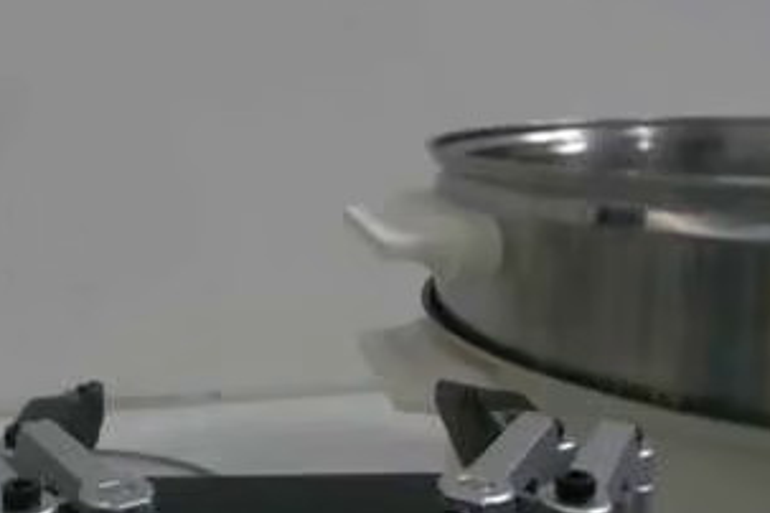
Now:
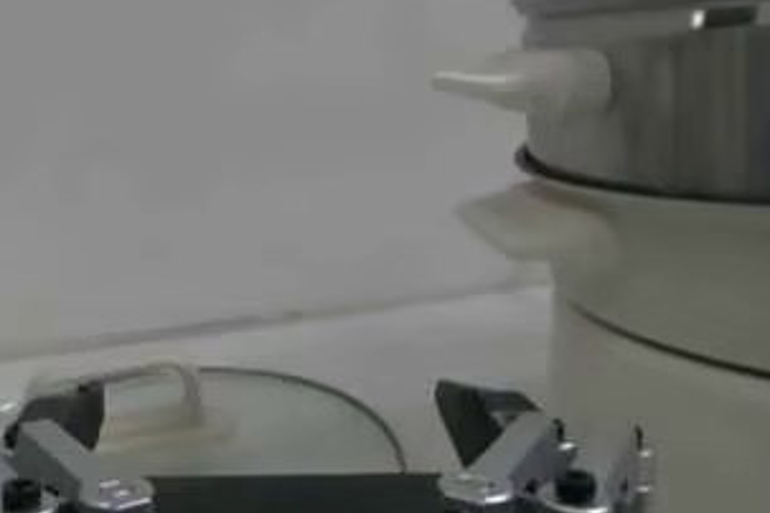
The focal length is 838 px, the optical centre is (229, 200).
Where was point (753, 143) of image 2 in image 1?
[633, 337]
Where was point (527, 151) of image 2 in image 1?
[433, 287]
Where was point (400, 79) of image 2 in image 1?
[335, 172]
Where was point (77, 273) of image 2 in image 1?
[1, 340]
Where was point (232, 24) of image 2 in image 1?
[174, 106]
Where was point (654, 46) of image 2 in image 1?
[546, 228]
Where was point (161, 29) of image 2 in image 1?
[103, 106]
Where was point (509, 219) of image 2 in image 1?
[412, 363]
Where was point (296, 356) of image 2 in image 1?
[212, 444]
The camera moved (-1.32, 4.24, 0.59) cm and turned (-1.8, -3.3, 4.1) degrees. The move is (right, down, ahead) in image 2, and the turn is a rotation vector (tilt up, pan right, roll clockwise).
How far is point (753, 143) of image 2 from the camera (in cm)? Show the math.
Same point in image 1: (633, 337)
Lens distortion: small
Corrected for the turn = (633, 337) rotated by (1.8, 3.3, -4.1) degrees = (701, 282)
Parallax in y = 282 − 143 = 139 px
Pixels from centre = 282 − 200 = 82 px
Depth = (focal length × move down − pixels from centre × move ahead) ÷ parallax = (838 × 4.24 − 82 × 0.59) ÷ 139 = (3553.12 − 48.38) ÷ 139 = 3504.74 ÷ 139 = 25.2 cm
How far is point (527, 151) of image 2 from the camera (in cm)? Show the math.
Same point in image 1: (433, 287)
Lens distortion: small
Corrected for the turn = (433, 287) rotated by (1.8, 3.3, -4.1) degrees = (489, 245)
Parallax in y = 245 − 151 = 94 px
Pixels from centre = 245 − 200 = 45 px
Depth = (focal length × move down − pixels from centre × move ahead) ÷ parallax = (838 × 4.24 − 45 × 0.59) ÷ 94 = (3553.12 − 26.55) ÷ 94 = 3526.57 ÷ 94 = 37.5 cm
